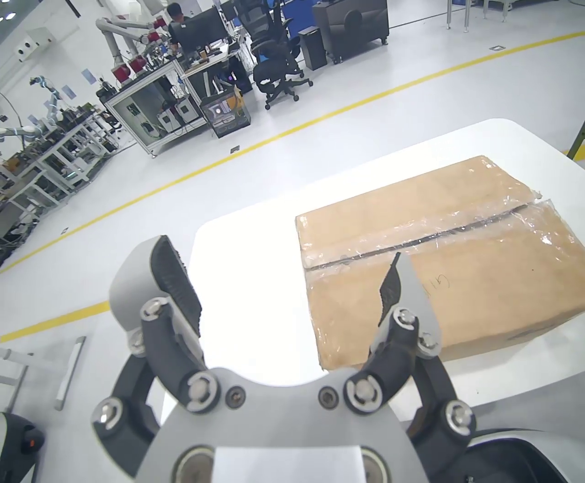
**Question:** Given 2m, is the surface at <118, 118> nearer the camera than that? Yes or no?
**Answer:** No

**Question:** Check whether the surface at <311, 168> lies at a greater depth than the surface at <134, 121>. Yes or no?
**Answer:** No

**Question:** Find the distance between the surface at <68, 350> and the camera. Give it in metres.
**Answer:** 1.48m

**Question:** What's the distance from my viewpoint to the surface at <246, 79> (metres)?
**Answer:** 3.41m

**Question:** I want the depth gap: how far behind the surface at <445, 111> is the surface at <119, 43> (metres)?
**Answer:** 1.23m

